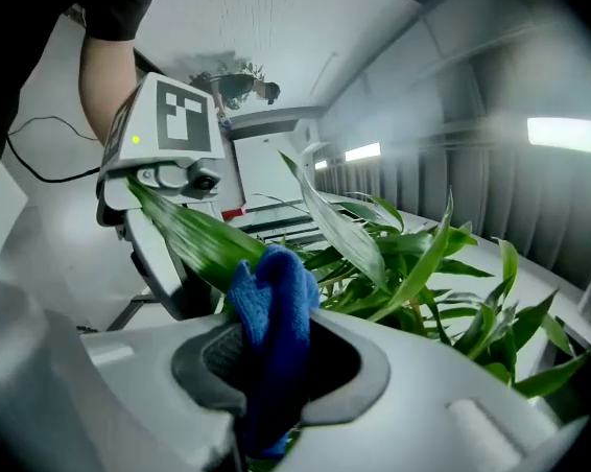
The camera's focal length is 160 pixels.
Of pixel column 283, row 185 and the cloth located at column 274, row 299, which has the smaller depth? the cloth located at column 274, row 299
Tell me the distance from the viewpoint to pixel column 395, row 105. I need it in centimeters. 174.3 cm
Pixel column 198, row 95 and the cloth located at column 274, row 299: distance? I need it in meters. 0.162 m
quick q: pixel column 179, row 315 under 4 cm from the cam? no
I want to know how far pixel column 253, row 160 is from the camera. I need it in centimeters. 516.4 cm
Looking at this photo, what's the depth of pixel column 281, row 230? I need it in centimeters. 248.8 cm
